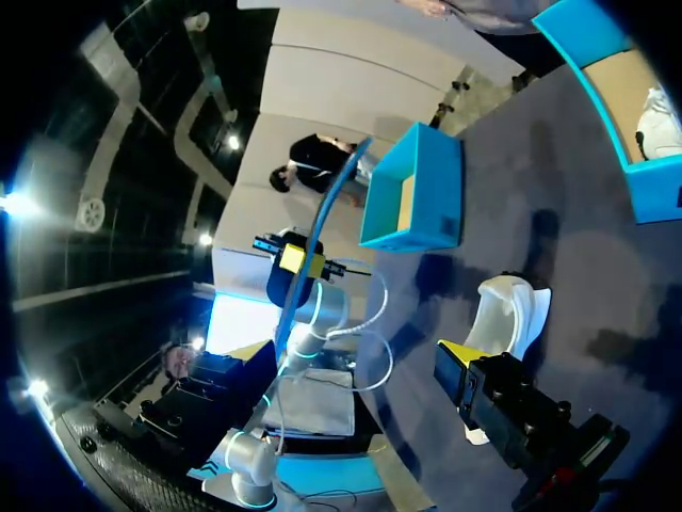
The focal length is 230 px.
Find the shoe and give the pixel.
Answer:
[512,310]

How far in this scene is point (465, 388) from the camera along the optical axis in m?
0.076

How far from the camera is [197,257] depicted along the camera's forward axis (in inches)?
171.33

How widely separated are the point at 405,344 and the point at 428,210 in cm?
40.6

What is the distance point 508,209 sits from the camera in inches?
13.86

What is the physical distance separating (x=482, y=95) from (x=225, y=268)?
8.943 feet

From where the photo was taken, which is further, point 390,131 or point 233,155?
point 233,155

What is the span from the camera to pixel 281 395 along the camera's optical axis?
0.757 m

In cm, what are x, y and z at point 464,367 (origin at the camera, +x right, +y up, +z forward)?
(4.6, -4.4, 8.0)

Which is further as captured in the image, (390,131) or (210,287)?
(210,287)

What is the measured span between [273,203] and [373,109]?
136.1 centimetres

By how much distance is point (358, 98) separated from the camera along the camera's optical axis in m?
1.770

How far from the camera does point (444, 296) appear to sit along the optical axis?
514 mm

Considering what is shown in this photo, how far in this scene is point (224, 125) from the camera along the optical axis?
375.8 centimetres

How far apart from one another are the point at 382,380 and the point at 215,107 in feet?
17.709

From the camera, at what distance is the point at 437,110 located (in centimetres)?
181.5

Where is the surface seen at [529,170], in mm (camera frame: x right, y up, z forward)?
(320, 171, 299)

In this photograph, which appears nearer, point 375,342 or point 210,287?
point 375,342
